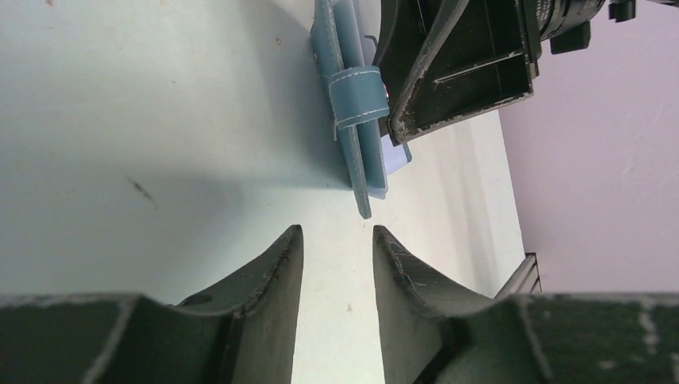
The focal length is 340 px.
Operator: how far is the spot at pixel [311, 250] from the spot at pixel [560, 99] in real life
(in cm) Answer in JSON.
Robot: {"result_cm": 61.6}
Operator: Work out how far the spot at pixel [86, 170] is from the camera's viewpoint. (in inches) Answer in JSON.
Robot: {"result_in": 4.5}
